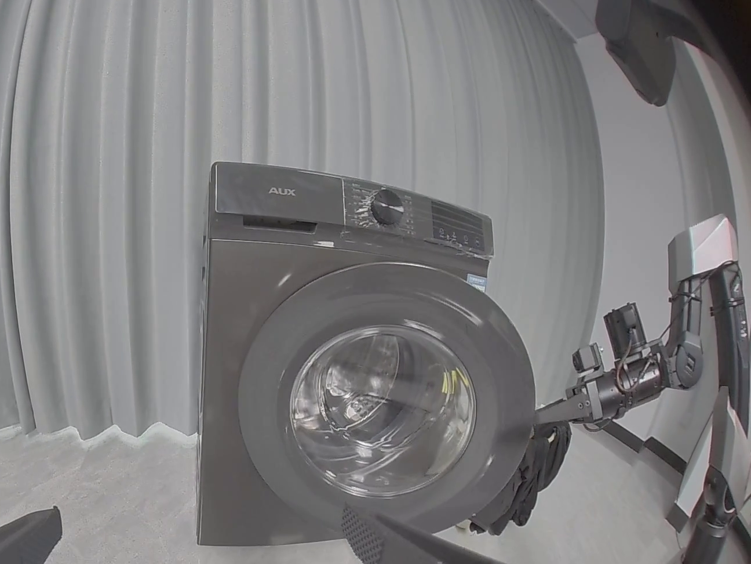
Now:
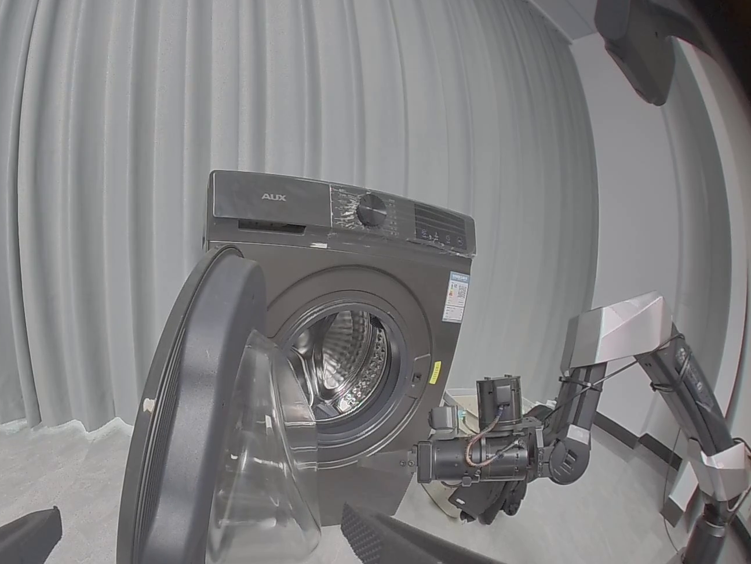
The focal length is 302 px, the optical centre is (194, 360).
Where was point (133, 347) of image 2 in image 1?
[131, 351]
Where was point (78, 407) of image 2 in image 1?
[73, 414]
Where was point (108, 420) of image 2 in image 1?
[104, 428]
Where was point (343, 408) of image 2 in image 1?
[350, 417]
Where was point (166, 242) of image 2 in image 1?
[165, 242]
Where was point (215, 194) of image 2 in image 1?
[218, 187]
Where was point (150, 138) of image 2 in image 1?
[148, 134]
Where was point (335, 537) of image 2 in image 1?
[341, 550]
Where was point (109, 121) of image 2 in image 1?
[106, 116]
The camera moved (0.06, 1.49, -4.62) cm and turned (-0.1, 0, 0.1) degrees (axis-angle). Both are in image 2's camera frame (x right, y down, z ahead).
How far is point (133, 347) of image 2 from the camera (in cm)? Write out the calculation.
Match in image 1: (131, 351)
Lens distortion: small
Without the rotation = (131, 351) rotated by (0.1, 0, -0.1) degrees = (131, 351)
Parallax in y = 351 - 347 = 4 px, too small to triangulate
Depth ≈ 108.8 cm
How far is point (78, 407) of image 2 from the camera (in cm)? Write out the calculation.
Match in image 1: (73, 414)
Lens distortion: small
Without the rotation = (73, 414) rotated by (0.1, 0, -0.1) degrees = (73, 414)
Parallax in y = 414 - 407 = 7 px, too small to triangulate
Depth ≈ 117.5 cm
